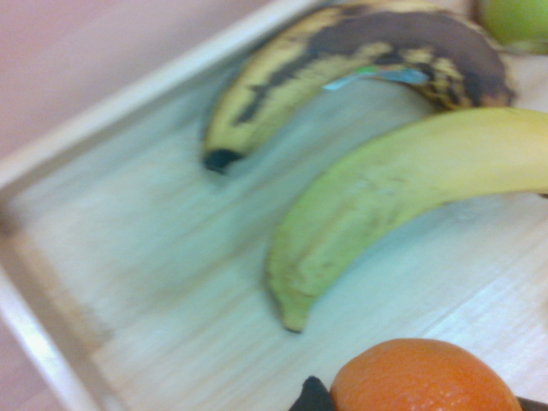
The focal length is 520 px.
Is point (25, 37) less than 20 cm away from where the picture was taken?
No
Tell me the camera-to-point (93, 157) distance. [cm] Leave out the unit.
25.4
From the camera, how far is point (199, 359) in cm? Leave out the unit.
25.1
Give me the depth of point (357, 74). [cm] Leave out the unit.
24.5
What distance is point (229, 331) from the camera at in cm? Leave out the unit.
25.5
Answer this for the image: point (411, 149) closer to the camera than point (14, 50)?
Yes
